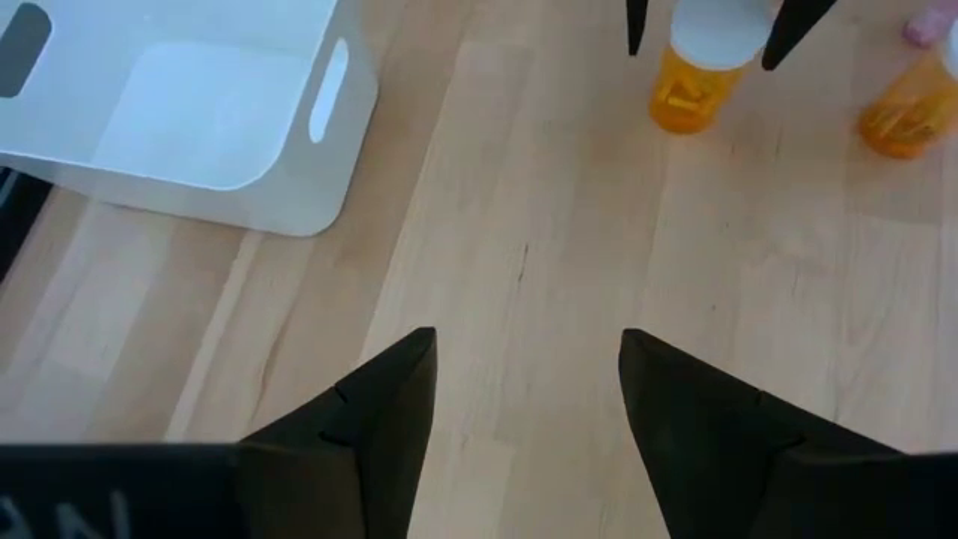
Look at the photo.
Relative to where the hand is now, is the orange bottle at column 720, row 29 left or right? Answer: right
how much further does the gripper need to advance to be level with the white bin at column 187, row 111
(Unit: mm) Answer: 241 mm
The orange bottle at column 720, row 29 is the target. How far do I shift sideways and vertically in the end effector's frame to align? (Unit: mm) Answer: 101 mm right / 87 mm up
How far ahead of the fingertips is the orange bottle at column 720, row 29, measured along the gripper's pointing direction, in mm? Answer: 157 mm
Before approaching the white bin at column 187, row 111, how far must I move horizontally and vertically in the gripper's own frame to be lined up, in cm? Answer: 20.8 cm left / 4.8 cm up
